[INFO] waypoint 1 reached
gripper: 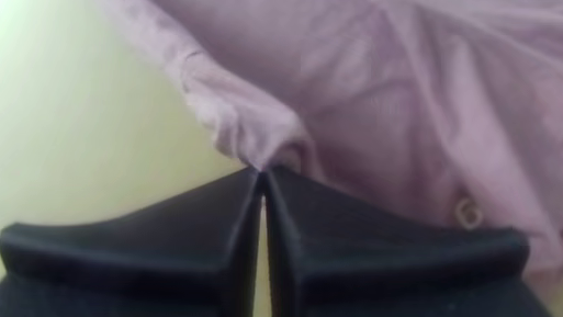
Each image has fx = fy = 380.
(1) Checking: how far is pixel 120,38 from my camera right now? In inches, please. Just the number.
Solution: 8.1
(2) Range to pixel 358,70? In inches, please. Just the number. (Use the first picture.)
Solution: 7.6
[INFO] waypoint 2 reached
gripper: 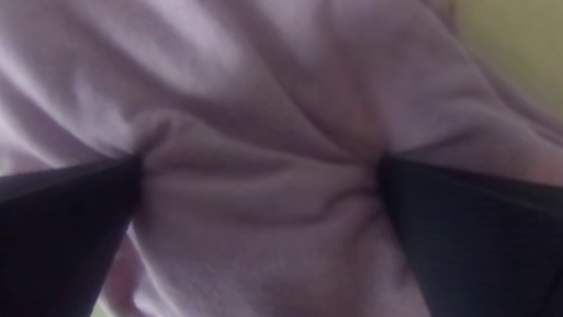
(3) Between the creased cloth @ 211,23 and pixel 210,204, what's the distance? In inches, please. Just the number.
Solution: 1.9
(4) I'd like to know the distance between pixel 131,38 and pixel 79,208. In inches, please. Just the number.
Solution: 2.0
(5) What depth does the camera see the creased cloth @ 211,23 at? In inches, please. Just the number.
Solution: 3.7
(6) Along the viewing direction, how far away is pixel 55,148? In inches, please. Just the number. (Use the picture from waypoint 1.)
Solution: 8.0
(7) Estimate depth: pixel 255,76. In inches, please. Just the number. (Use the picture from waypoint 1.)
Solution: 7.7
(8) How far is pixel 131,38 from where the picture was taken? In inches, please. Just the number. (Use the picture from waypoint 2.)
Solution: 3.8
